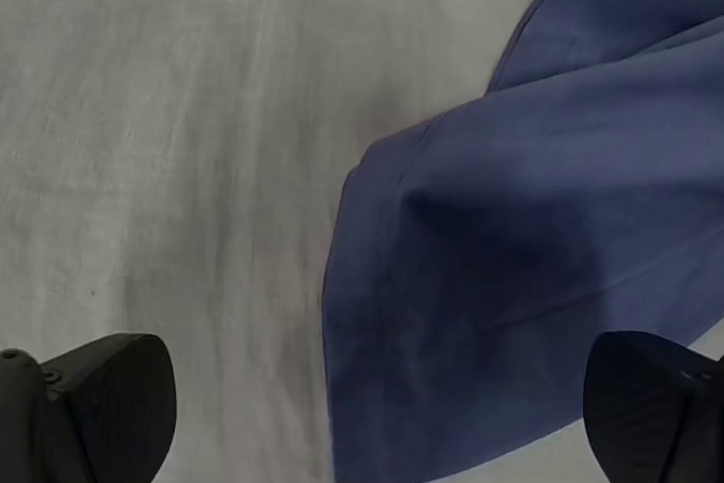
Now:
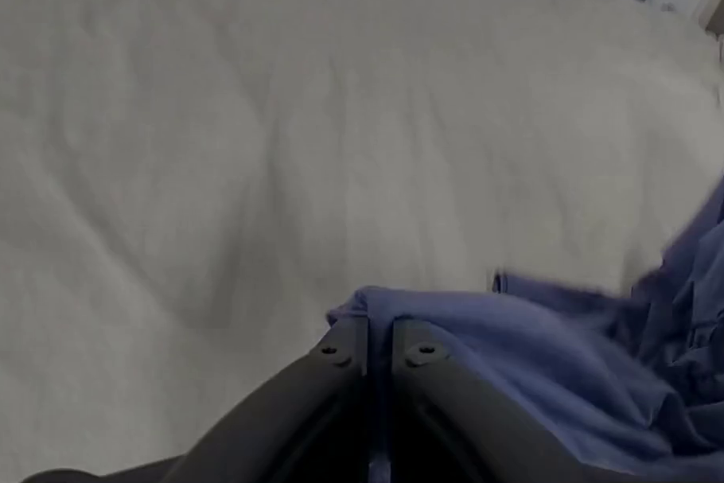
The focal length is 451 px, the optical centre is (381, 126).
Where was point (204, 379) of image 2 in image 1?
[228, 14]
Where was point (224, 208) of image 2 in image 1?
out of view
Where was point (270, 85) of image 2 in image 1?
out of view
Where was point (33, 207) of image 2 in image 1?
out of view
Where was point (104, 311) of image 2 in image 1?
out of view
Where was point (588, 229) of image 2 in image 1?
out of view
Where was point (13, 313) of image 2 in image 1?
out of view
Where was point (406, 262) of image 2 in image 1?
out of view
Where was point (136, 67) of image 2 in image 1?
out of view
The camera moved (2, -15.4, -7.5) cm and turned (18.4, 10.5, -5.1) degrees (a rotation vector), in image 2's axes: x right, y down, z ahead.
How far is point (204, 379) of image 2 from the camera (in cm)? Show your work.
Same point in image 1: (228, 14)
Lens distortion: too large to triangulate
Depth ≈ 23.7 cm
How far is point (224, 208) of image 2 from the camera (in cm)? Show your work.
Same point in image 1: out of view, so can't triangulate
Depth ≈ 32.7 cm
